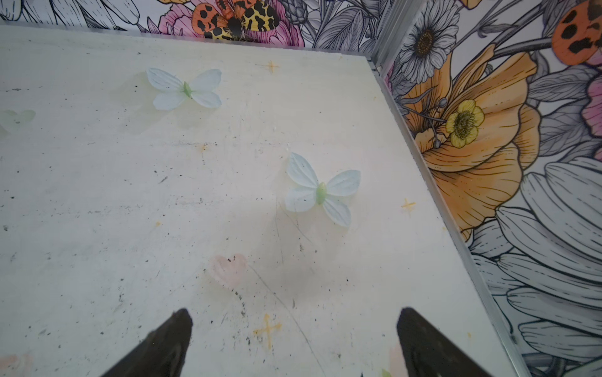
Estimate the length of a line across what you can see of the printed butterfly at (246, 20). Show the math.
True size ≈ 15.2 cm
Opposite edges: (192, 20), (279, 20)
Size in pixels = 279 - 192 = 87 px
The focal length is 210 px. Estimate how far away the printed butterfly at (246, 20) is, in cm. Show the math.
Depth = focal length × true size / size in pixels = 210 × 15.2 / 87 = 36.7 cm
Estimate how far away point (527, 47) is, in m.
0.254
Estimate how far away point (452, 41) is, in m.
0.335
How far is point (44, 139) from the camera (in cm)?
23.7
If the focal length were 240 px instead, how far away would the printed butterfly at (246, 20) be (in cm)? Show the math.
Depth = focal length × true size / size in pixels = 240 × 15.2 / 87 = 41.9 cm
